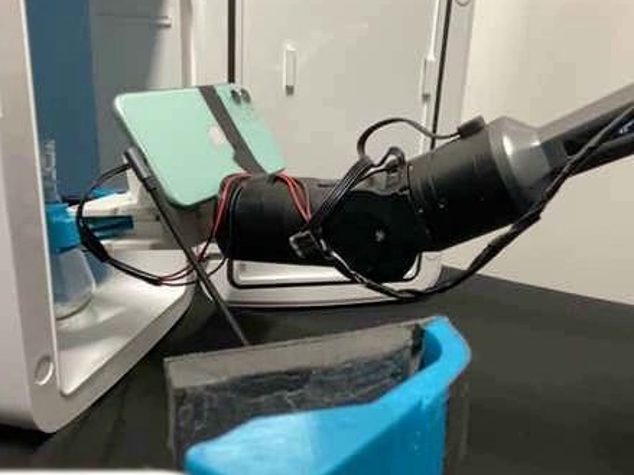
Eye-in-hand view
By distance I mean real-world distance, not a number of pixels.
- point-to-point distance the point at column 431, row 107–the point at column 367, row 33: 10 centimeters
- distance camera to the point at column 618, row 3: 69 centimeters
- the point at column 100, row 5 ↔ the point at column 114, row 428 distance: 36 centimeters
